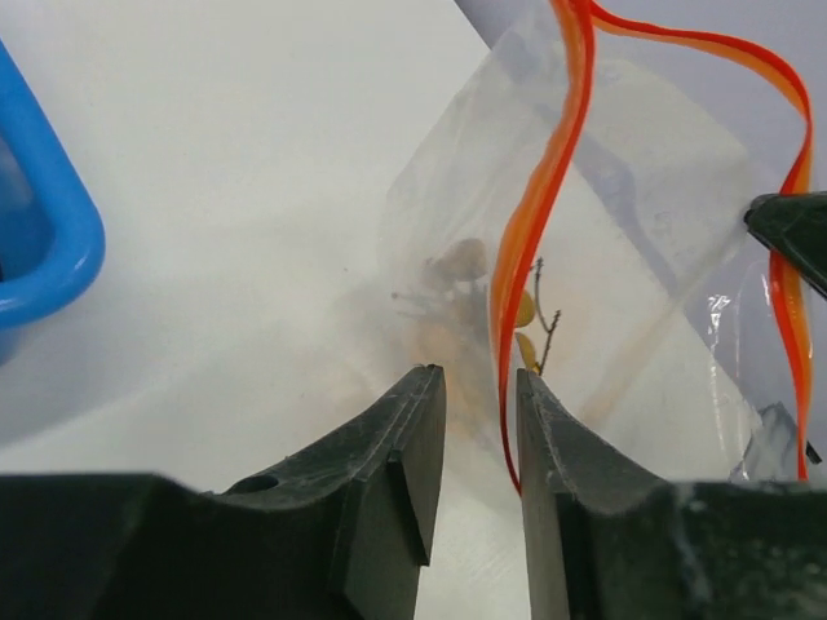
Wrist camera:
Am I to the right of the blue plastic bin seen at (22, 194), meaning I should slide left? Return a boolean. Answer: true
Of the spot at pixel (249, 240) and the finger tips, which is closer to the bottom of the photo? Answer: The finger tips are nearer the bottom of the photo than the spot at pixel (249, 240).
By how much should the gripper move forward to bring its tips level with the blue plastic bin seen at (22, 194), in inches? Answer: It's 4.5 in.
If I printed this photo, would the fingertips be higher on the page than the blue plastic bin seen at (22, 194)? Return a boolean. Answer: False.
